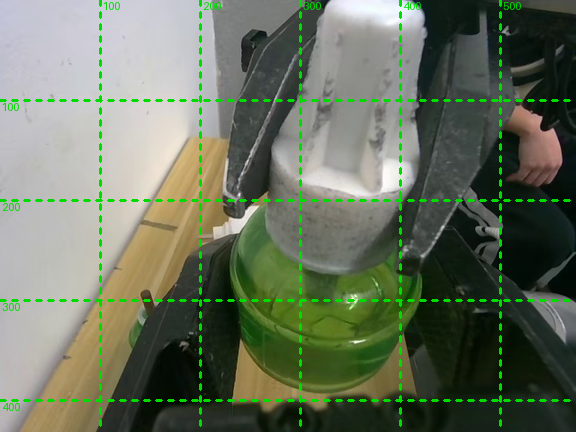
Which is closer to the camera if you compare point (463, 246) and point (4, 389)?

point (463, 246)

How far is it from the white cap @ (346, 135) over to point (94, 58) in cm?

33.1

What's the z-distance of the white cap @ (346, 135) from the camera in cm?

5.6

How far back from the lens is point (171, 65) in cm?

48.6

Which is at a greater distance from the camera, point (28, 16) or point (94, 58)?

point (94, 58)

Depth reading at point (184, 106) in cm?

56.5

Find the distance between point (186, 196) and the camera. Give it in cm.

44.1

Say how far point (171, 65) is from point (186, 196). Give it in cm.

19.2

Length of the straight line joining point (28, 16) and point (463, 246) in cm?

29.2

